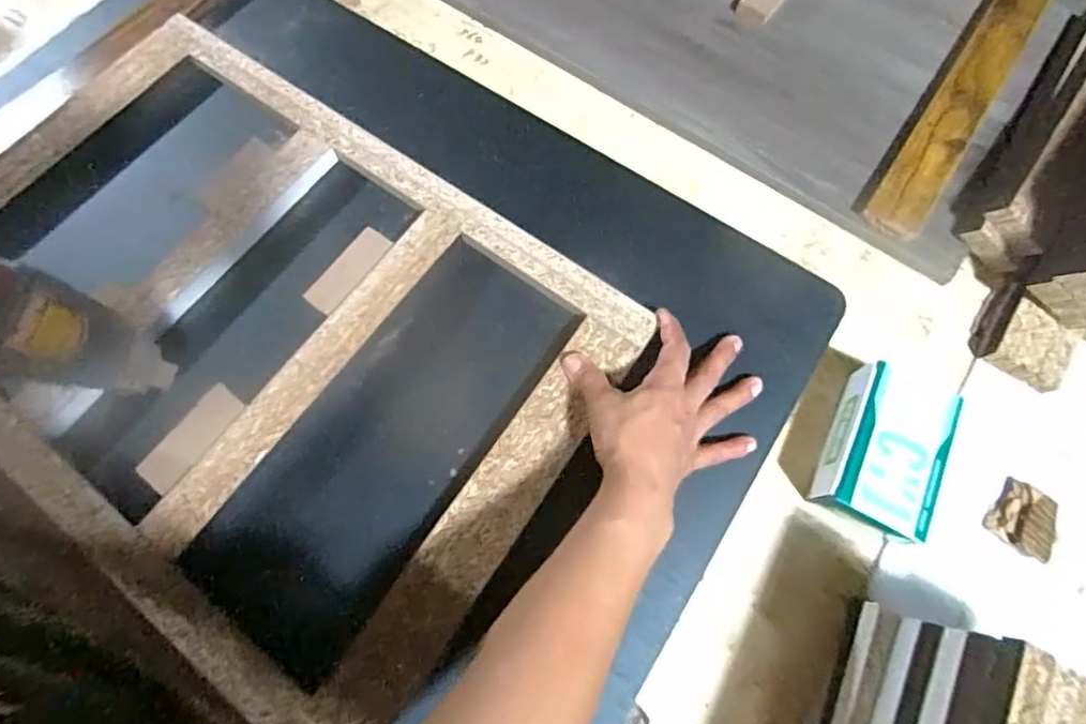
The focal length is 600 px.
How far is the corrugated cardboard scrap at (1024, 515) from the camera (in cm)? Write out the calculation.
Opposite edges: (985, 514), (1052, 554)
Actual span: about 5.6 cm
Span in the image = sqrt((1052 - 985)^2 + (554 - 514)^2) = 78 px
Depth = focal length * actual span / span in the image = 600 * 5.6 / 78 = 43.1 cm
